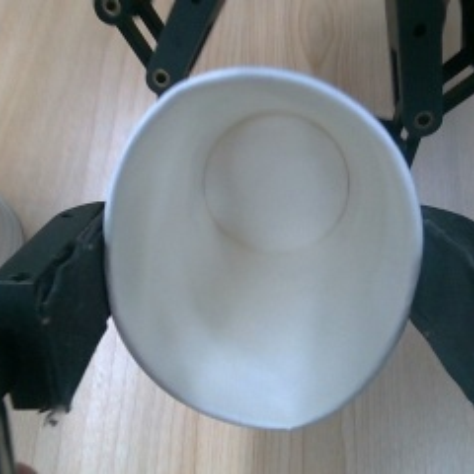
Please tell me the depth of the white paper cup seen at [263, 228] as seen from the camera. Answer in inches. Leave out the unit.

5.6

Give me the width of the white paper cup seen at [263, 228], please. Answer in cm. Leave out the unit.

6.7

